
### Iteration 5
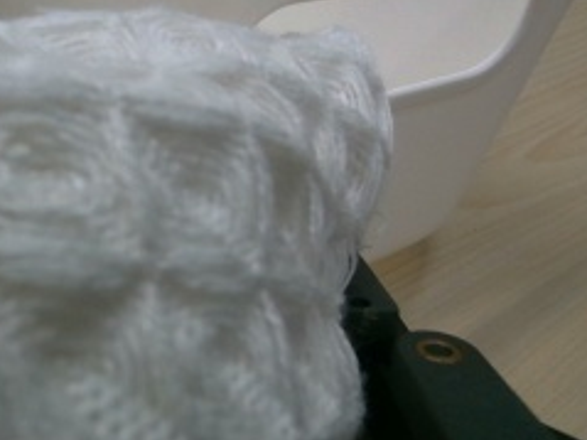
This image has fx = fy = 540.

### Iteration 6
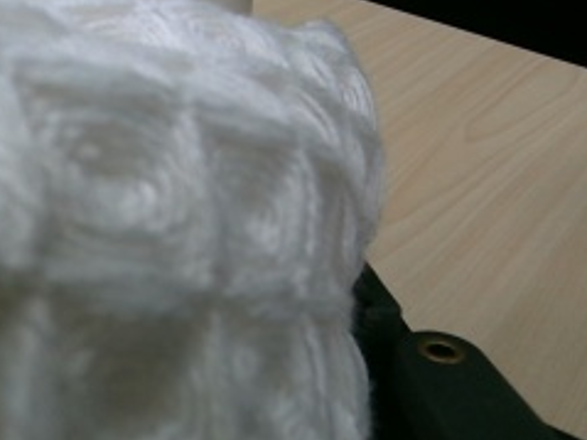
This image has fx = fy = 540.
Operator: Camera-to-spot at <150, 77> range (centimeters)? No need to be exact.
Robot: ~6 centimeters
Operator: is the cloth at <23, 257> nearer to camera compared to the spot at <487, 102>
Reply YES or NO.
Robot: YES
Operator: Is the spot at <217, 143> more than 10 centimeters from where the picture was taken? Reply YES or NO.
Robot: NO
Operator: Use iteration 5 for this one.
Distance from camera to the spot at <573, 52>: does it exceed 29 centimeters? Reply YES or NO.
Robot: YES
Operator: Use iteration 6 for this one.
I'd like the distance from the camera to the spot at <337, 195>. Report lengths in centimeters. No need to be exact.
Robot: ~7 centimeters
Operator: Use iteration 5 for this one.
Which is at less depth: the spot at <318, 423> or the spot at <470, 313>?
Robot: The spot at <318, 423>
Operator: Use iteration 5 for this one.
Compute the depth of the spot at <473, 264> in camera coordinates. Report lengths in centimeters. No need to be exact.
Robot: ~23 centimeters
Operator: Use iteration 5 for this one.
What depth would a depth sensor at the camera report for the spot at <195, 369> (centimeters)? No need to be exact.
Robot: ~6 centimeters
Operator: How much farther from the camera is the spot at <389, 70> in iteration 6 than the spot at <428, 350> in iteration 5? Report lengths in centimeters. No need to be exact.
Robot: 27 centimeters
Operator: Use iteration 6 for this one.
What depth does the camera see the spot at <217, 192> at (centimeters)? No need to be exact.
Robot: ~6 centimeters
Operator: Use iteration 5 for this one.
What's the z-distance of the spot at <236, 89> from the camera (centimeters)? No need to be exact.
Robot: ~7 centimeters
